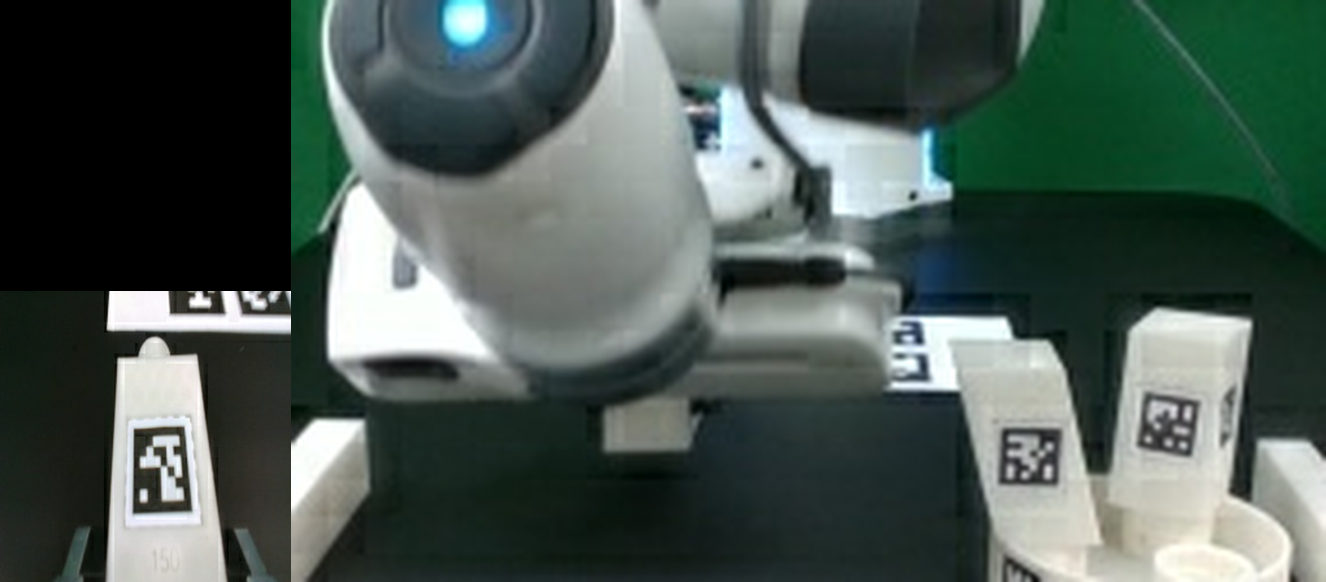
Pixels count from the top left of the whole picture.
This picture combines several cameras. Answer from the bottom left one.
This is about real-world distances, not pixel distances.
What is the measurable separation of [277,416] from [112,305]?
0.133 meters

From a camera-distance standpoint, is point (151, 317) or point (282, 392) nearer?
point (282, 392)

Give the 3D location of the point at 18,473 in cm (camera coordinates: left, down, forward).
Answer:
(7.6, 1.3, 12.2)

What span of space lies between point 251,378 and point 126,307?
0.102 meters

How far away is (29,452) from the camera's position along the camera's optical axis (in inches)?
4.99

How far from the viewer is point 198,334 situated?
0.162m

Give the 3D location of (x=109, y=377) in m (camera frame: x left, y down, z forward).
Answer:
(0.027, -0.023, 0.147)

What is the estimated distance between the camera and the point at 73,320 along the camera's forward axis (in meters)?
0.165

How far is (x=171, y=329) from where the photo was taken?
0.164 m

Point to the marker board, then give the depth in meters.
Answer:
(143, 307), 0.172 meters

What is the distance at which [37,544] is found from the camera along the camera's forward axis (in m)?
0.110

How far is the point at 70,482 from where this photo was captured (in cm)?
12.1

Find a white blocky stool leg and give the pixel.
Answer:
(161,434)

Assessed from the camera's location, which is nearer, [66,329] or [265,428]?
[265,428]

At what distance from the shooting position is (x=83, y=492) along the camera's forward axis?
11.9cm

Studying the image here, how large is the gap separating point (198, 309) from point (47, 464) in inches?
5.21

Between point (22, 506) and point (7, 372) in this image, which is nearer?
point (22, 506)

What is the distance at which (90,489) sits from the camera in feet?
0.394

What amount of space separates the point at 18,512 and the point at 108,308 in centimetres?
10.8
